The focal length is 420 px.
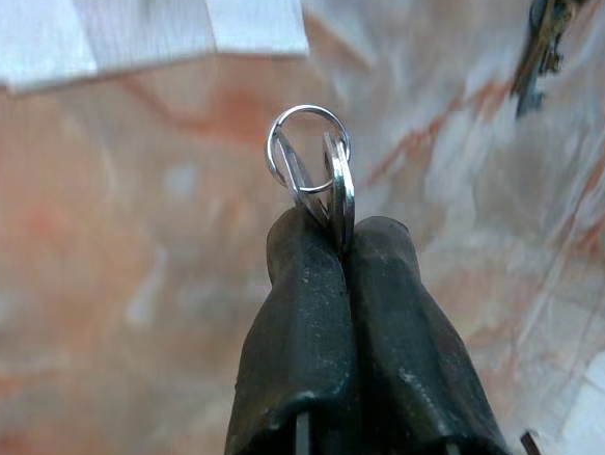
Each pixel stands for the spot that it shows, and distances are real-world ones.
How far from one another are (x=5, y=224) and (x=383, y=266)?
0.10 metres

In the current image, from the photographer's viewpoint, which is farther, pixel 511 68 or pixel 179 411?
pixel 511 68

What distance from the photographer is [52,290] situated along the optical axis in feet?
0.42

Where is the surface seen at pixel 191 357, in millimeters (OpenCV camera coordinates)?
(-45, 53, 172)

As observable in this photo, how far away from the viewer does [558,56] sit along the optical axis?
22.2cm

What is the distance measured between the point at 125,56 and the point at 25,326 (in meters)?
0.09

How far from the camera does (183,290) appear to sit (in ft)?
0.51

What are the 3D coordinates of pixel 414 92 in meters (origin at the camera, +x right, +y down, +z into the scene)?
(0.049, -0.060, 0.183)

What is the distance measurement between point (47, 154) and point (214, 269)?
0.07 meters

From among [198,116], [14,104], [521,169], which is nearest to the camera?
[14,104]

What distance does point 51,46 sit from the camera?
10.4 centimetres

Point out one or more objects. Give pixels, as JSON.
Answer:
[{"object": "key ring", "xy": [307, 164]}]

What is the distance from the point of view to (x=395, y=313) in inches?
2.47

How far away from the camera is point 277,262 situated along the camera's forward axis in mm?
81

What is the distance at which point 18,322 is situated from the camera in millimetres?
127

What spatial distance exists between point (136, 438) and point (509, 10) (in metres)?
0.26

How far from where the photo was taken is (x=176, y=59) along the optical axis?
122 mm

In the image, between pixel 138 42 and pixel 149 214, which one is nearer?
pixel 138 42
